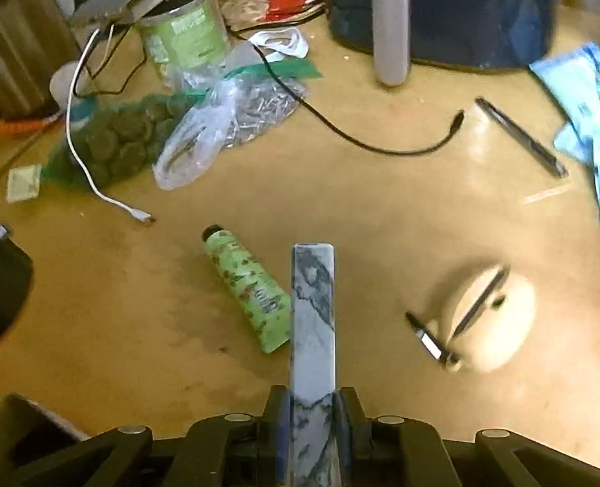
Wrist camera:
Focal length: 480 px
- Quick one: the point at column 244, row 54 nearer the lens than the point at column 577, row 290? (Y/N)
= N.
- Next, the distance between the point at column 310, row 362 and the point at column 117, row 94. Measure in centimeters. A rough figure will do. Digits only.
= 44
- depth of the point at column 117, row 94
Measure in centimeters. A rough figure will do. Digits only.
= 47
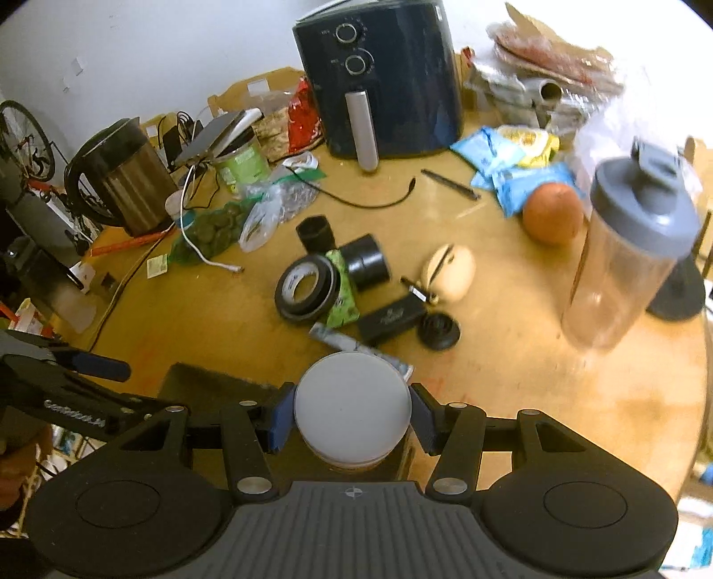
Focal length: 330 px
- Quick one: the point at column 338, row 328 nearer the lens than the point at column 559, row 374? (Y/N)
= N.
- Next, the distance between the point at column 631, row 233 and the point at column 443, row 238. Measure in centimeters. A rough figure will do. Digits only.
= 25
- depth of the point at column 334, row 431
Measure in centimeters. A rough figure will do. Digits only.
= 11
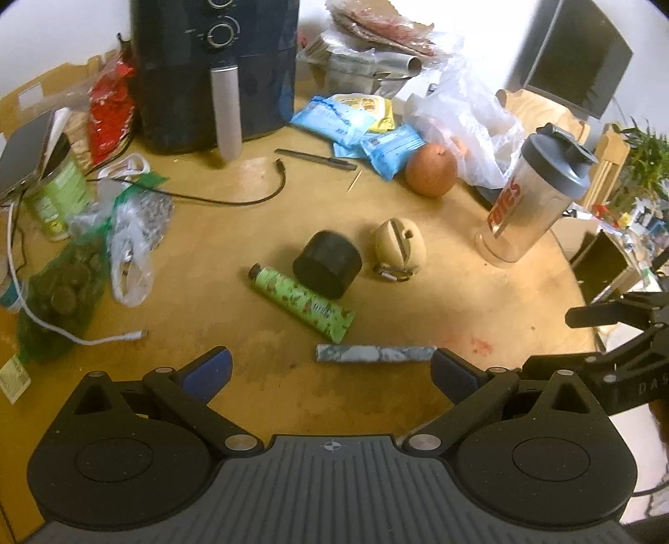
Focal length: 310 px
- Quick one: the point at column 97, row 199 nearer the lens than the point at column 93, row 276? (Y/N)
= N.
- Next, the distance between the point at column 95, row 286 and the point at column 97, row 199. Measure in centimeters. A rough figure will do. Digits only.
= 14
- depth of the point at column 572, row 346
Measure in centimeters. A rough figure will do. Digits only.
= 31
